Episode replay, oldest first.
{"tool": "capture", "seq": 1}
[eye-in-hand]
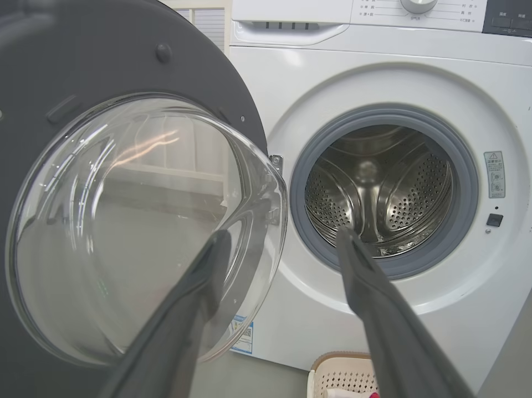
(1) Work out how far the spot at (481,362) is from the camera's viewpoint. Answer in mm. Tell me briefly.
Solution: Depth: 500 mm.
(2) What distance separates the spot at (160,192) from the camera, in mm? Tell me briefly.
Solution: Close to 263 mm.
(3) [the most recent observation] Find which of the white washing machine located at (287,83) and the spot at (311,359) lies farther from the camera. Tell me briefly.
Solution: The spot at (311,359), by depth.
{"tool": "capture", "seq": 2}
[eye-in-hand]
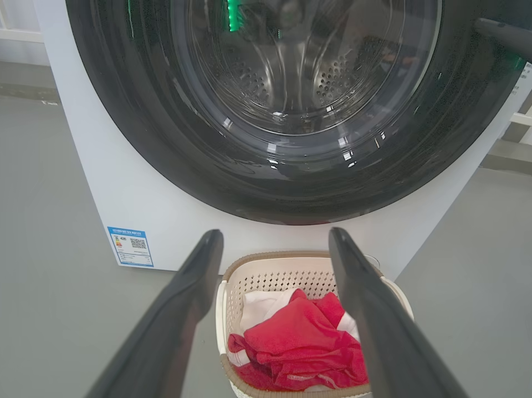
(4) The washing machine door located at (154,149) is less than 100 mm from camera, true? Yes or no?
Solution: no
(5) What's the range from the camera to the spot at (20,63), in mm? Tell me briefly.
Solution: Somewhere near 1064 mm.
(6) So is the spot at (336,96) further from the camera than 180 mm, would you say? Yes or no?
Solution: yes
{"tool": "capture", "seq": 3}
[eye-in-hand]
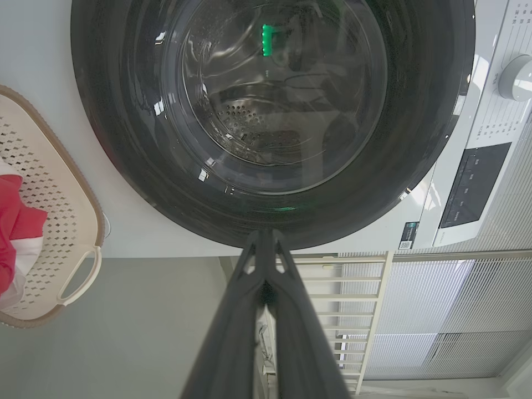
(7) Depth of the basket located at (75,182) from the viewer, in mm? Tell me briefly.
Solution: I'd say 432 mm.
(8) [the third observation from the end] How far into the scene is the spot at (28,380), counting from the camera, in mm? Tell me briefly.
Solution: Roughly 191 mm.
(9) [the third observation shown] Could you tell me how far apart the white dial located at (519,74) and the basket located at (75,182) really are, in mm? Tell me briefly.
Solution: Somewhere around 663 mm.
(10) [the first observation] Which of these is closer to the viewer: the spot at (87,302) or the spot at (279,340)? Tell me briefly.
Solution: The spot at (87,302) is closest.
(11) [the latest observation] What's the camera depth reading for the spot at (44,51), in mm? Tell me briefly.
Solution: Estimated at 341 mm.
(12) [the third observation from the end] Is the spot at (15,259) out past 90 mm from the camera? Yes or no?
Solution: yes
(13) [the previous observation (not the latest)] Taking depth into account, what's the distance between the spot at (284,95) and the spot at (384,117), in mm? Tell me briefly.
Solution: Close to 135 mm.
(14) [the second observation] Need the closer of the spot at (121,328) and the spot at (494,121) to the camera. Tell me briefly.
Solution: That would be the spot at (494,121).
